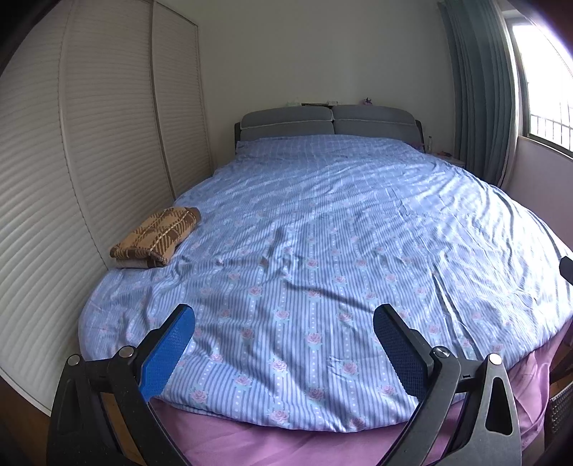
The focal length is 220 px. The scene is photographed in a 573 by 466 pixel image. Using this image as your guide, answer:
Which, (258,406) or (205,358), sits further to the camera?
(205,358)

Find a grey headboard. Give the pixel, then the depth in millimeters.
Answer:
[329,121], 1835 millimeters

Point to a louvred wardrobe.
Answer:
[72,161]

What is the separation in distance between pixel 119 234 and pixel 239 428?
1.313 m

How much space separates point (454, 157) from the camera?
1903 mm

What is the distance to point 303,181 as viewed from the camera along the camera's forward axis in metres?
0.866

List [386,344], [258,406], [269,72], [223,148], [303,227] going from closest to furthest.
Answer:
[386,344] < [258,406] < [303,227] < [269,72] < [223,148]

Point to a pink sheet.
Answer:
(286,443)

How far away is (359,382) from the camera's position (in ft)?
0.810

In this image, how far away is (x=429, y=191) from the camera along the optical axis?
0.697 metres

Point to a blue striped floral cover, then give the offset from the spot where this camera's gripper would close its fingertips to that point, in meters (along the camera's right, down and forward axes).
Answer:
[322, 233], offset (0.095, -0.058, 0.393)

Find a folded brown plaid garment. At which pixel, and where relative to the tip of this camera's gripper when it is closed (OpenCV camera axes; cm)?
[155,237], offset (-31.8, -5.0, 35.4)

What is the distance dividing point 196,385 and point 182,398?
2.9cm

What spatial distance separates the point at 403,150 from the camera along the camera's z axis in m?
1.416

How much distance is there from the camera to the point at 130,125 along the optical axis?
106.4 centimetres

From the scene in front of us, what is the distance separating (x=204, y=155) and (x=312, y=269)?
2274 millimetres

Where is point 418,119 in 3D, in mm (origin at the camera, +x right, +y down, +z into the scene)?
(1523, -1393, 1851)

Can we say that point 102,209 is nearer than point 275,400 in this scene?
No

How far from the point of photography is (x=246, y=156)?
5.302ft

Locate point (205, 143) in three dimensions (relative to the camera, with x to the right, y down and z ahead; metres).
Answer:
(-0.896, -1.149, 2.241)

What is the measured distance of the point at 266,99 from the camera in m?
1.995

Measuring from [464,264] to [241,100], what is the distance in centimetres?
245.5
